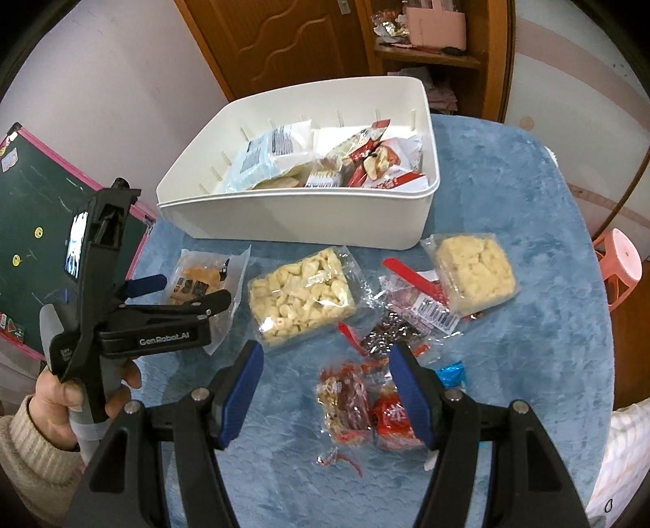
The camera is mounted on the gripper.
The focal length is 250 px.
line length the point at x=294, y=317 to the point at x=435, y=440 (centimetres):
14.6
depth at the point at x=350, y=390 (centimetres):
15.5
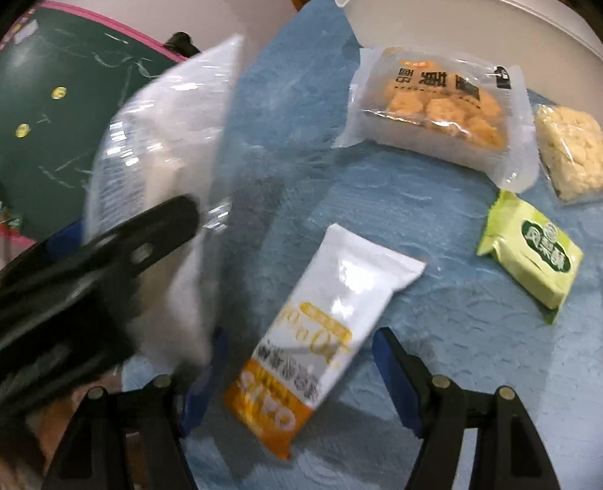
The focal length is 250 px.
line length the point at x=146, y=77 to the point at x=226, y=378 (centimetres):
56.1
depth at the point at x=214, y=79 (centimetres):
7.2
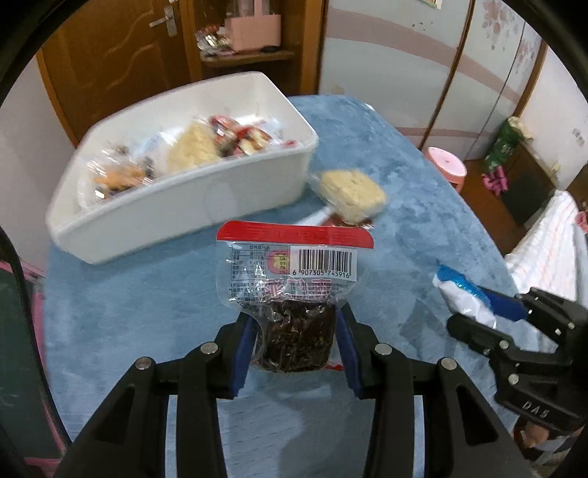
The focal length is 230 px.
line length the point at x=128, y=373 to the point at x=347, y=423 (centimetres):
17.0
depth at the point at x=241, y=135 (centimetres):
23.0
